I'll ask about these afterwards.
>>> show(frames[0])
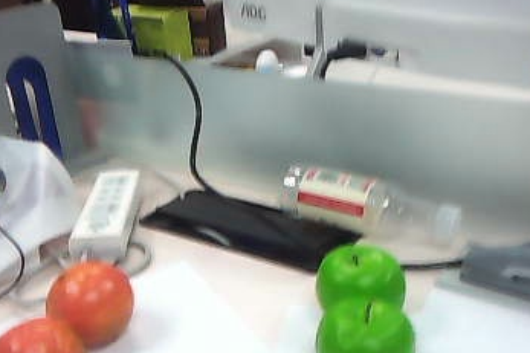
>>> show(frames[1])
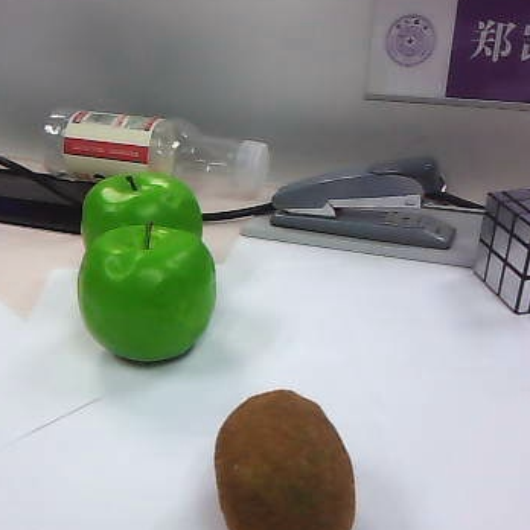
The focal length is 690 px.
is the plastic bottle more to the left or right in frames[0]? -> right
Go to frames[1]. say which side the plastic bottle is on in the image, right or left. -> left
